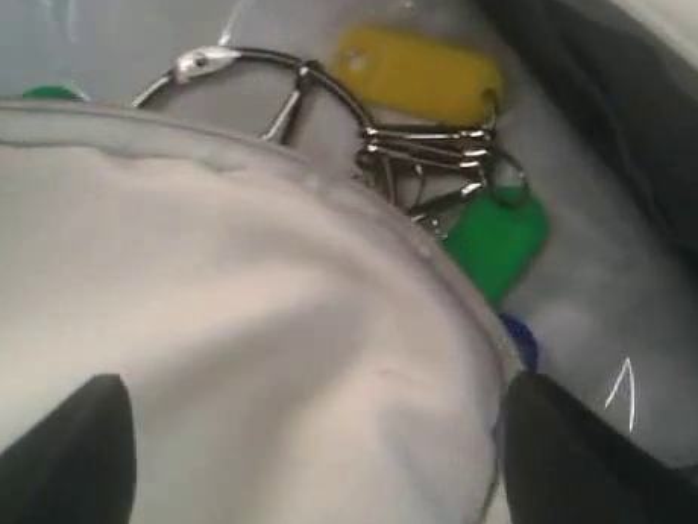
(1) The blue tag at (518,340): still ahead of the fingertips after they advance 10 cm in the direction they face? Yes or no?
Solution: No
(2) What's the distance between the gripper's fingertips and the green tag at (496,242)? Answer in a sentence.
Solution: I'd put it at 10.1 cm.
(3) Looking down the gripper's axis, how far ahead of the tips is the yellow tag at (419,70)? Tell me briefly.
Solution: Looks like 10.3 cm.
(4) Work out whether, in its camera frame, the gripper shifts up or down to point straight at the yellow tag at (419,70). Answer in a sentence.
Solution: Nudge it up.
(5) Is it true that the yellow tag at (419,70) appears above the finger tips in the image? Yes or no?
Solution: Yes.
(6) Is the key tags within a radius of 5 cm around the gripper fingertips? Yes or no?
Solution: No
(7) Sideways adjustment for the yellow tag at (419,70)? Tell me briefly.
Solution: Best guess: 2.8 cm to the right.
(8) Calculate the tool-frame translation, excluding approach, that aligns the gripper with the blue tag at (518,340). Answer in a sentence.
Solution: It's 5.4 cm to the right and 2.3 cm down.
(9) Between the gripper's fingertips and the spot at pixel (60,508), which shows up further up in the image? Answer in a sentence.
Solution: In the image, the gripper's fingertips appear further up.
